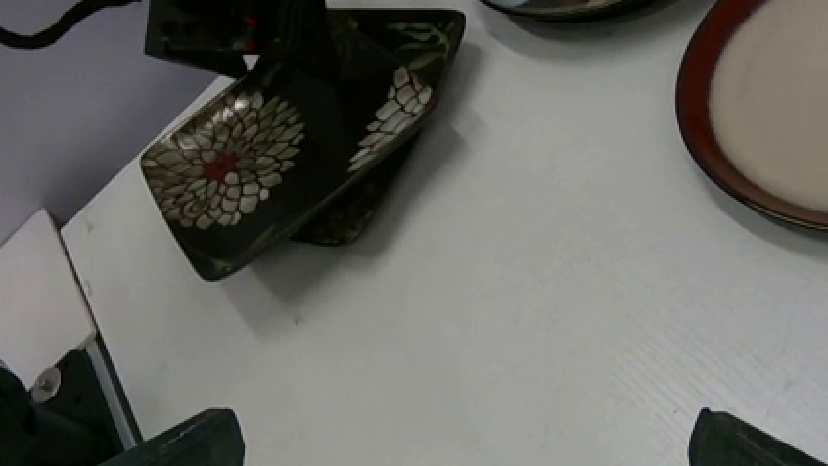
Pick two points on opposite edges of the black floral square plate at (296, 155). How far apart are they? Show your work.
True size ≈ 23.7 cm
Edge pixels: (183, 247), (463, 27)
Apparent size = √((463 - 183)² + (247 - 27)²) = 356 px
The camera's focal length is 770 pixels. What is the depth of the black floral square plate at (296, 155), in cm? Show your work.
Depth = focal length · true size / apparent size = 770 · 23.7 / 356 = 51.3 cm
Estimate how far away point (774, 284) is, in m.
0.378
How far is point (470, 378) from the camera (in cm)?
43.0
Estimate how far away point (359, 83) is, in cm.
54.8
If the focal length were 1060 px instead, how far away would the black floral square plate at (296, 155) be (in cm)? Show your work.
Depth = focal length · true size / apparent size = 1060 · 23.7 / 356 = 70.6 cm
